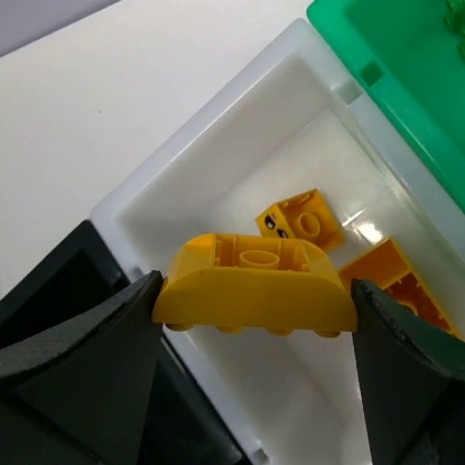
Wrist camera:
For alignment with the white bin near (x=213, y=141), what lateral step should the arm take?
[A] right by 2.2 cm
[B] left by 2.2 cm
Answer: B
Tool tip moves 5 cm along its heading. Still short of the white bin near (x=213, y=141) afterwards?
[A] Yes
[B] No
Answer: A
Measure the gap from the fingertips to the yellow brick near (x=257, y=280).
Answer: 3.2 cm.
